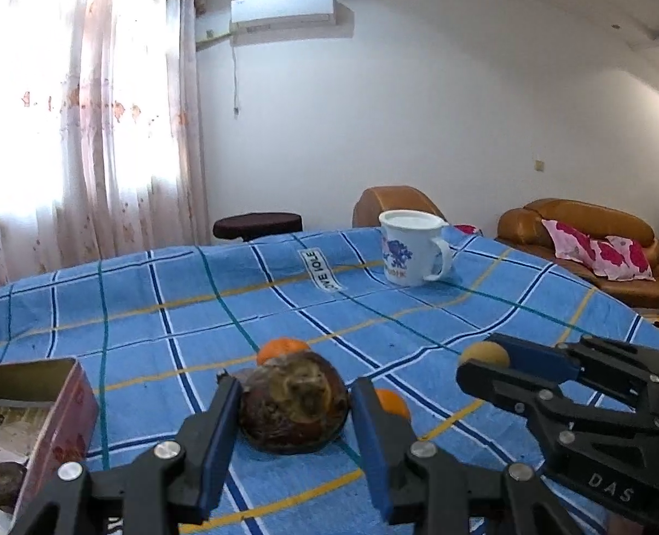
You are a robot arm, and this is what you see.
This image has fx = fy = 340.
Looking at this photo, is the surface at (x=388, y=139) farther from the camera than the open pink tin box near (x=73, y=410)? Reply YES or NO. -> YES
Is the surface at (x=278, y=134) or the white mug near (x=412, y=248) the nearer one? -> white mug near (x=412, y=248)
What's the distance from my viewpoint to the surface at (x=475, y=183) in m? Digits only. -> 2.54
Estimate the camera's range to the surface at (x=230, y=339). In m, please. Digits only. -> 0.33
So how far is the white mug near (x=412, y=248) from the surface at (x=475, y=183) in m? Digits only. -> 2.45
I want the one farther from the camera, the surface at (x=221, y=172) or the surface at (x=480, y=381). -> surface at (x=221, y=172)
